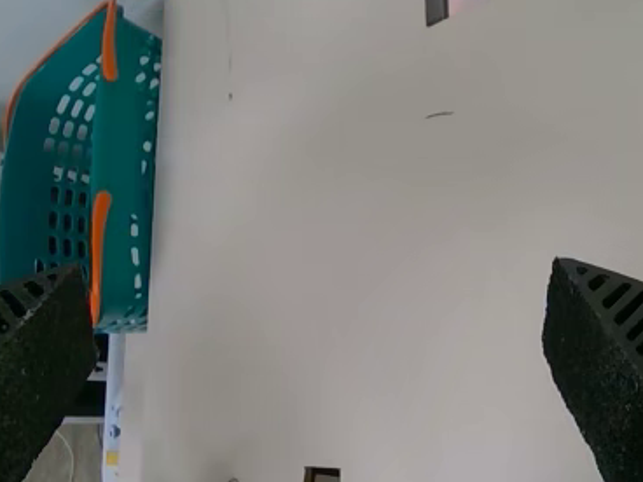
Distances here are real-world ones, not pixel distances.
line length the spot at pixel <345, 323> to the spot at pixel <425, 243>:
3.6 inches
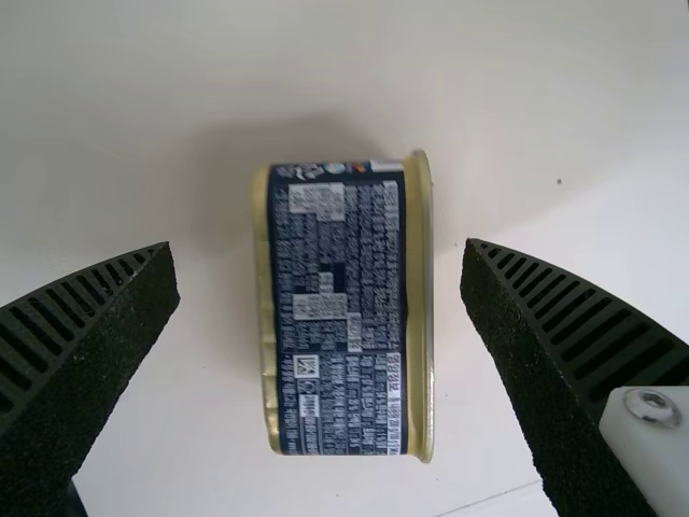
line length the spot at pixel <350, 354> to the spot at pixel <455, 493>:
4.7 inches
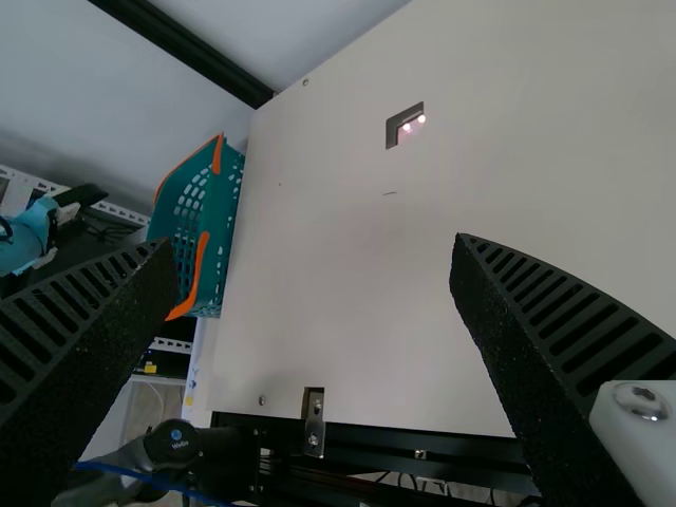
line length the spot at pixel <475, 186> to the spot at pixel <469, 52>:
7.5 inches
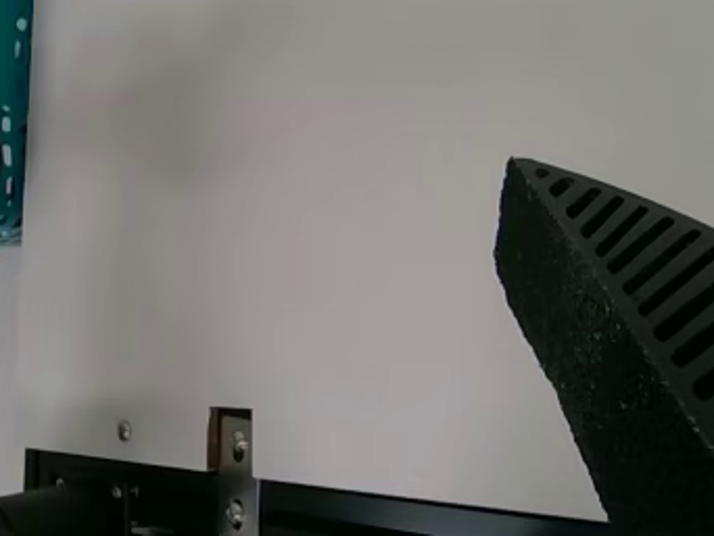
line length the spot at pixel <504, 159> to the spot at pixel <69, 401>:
15.5 inches
